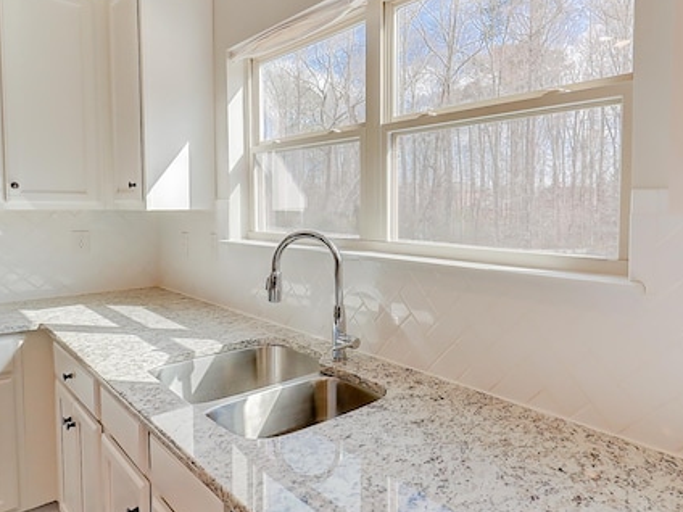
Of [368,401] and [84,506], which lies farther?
[84,506]

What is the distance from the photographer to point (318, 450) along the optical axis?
982 mm

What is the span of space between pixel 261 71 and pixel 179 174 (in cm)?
58

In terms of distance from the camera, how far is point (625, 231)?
3.23 feet

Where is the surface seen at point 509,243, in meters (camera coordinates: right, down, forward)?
(0.44, -0.03, 1.24)

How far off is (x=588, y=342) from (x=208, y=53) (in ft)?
6.79

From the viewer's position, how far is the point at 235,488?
864 millimetres

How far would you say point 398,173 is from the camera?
157 cm

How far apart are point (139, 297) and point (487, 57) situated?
2157mm

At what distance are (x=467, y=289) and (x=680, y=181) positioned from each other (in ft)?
2.23

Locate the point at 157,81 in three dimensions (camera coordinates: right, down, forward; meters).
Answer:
(-0.76, -0.74, 2.20)

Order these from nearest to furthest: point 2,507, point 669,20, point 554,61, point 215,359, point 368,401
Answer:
point 669,20 < point 554,61 < point 368,401 < point 215,359 < point 2,507

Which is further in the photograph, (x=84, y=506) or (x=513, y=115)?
(x=84, y=506)

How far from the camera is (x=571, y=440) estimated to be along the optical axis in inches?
37.4

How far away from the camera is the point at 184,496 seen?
1098 millimetres

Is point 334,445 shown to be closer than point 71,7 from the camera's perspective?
Yes

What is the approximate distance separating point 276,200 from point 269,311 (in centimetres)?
49

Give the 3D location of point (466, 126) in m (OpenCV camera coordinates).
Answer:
(0.35, -0.37, 1.34)

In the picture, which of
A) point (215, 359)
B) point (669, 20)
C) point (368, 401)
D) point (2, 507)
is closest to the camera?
point (669, 20)

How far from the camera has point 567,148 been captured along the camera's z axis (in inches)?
43.3

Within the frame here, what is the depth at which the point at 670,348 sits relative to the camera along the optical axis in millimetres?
849

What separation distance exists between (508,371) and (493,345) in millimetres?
69

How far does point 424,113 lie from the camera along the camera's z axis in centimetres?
144
